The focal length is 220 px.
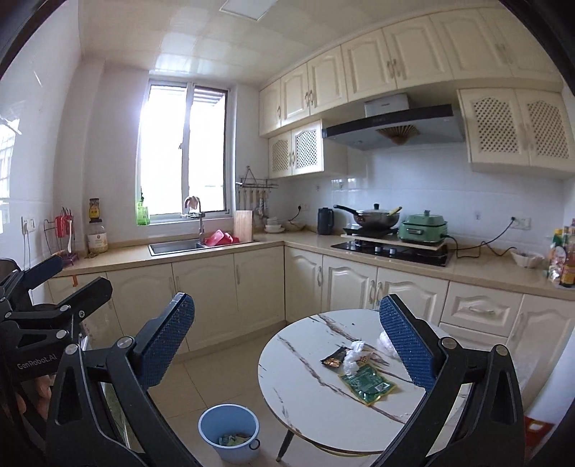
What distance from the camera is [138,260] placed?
1080 mm

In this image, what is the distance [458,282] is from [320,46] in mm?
1872

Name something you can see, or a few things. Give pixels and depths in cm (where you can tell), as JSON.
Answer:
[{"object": "crumpled white tissue", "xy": [352, 355], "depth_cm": 47.0}, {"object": "blue bucket", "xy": [229, 436]}, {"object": "dark sachet", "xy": [332, 358], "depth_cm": 49.8}, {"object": "green wrapper", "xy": [367, 383], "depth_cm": 38.6}, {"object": "round marble table", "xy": [306, 374], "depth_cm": 44.7}]

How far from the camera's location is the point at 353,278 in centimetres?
125.1

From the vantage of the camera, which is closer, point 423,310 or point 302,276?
point 423,310

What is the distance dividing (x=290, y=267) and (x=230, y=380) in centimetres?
95.9

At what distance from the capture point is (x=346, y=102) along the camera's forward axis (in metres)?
1.298

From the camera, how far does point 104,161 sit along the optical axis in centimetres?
126.6

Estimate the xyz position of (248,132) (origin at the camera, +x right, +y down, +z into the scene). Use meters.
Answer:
(-0.378, -1.008, 2.086)

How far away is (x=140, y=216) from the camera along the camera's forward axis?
60.32 inches

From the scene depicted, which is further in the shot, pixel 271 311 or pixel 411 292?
pixel 271 311

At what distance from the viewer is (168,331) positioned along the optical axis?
0.258 feet

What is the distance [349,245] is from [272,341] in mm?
1023

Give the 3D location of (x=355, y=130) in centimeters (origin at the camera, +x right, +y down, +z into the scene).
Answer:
(43.7, -63.0, 124.7)

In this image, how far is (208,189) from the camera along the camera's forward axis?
202.1 centimetres

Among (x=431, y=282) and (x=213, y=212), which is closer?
(x=431, y=282)

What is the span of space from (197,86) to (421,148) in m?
2.148

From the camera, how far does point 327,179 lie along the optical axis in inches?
82.15
